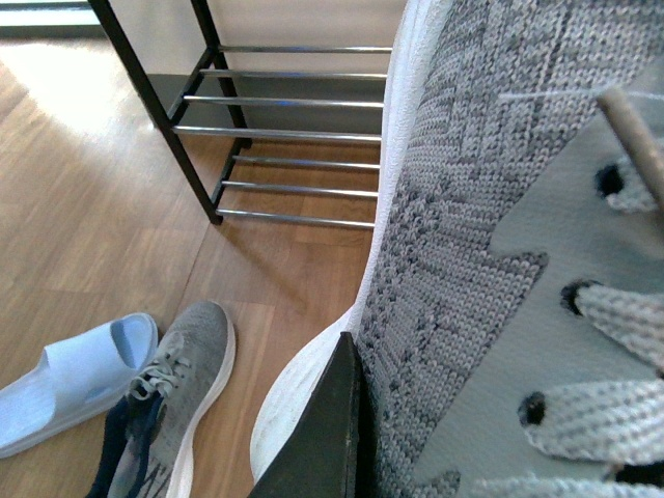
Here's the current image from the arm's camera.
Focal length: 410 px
What is the depth value of point x=436, y=165 (mm)? A rough figure will do.
~77 millimeters
What's the distance between point x=181, y=321 and point x=446, y=212 (mm)? A rough figure will do.
~491 millimeters
Which one is less deep in the scene, point x=469, y=59 or point x=276, y=430?
Point x=469, y=59
What depth does the camera see point x=284, y=397 at (mm)? A rough figure will do.
~111 millimeters
At what distance from the camera does point x=181, y=321 appear (mm)? A rough figure will do.
~507 millimeters
How far does point x=446, y=212 lie from the point of view of this shot (mm)? A rough figure will do.
~71 millimeters
what depth is point x=214, y=349 at
Use mm. A rough figure will do.
~495 millimeters
Point x=284, y=397 from point x=469, y=59, distance (mm)? A rough figure will do.
~91 millimeters
